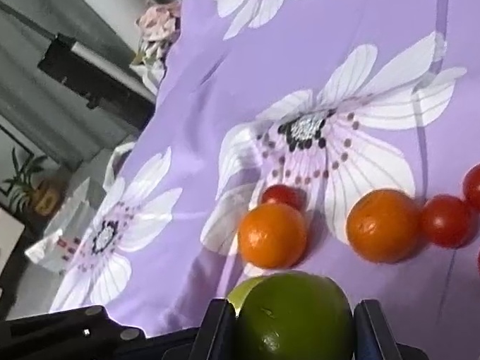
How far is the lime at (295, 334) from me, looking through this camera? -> 4 inches
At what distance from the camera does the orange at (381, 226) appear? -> 9 inches
